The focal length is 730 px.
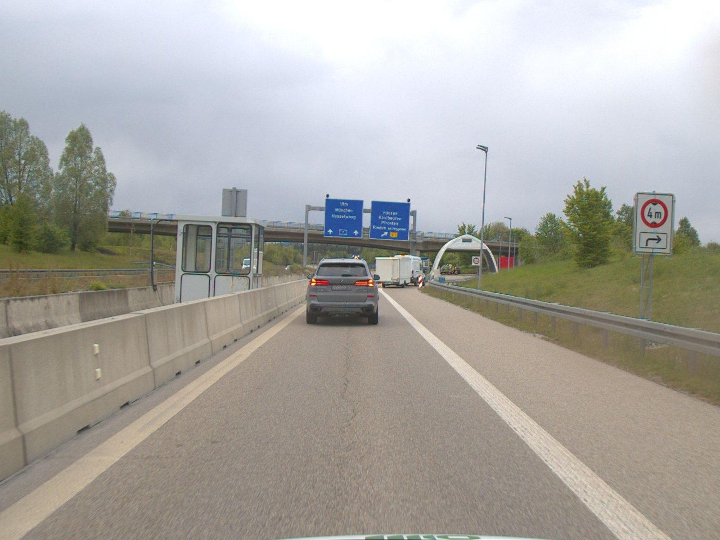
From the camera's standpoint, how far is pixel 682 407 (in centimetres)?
812

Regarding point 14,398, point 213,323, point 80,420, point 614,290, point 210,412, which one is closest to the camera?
point 14,398

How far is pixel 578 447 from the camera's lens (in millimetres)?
6349

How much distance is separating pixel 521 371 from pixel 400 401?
126 inches

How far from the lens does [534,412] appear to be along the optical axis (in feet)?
25.8

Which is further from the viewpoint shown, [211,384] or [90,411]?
[211,384]

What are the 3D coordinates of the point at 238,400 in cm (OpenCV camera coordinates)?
(-140, 144, 847)

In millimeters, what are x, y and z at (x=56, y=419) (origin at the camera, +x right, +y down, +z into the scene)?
(-2517, 1178, 6114)

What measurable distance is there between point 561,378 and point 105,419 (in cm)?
619

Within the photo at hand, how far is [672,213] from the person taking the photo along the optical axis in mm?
18322

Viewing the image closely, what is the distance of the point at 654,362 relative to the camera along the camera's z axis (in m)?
11.7

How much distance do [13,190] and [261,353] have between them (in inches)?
2883

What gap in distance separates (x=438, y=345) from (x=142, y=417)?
828 cm

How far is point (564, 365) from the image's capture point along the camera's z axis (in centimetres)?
1173

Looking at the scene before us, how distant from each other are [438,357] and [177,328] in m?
4.53

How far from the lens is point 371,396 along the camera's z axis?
28.6ft

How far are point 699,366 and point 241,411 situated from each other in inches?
270

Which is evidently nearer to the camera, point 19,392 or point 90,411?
point 19,392

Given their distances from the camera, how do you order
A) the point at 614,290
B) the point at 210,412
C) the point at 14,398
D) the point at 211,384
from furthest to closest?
1. the point at 614,290
2. the point at 211,384
3. the point at 210,412
4. the point at 14,398

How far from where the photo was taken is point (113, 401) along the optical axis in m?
7.46

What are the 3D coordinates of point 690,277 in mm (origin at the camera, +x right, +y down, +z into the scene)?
(12270, 285, 26617)

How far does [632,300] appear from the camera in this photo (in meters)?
25.1

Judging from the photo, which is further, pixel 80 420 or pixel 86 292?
pixel 86 292
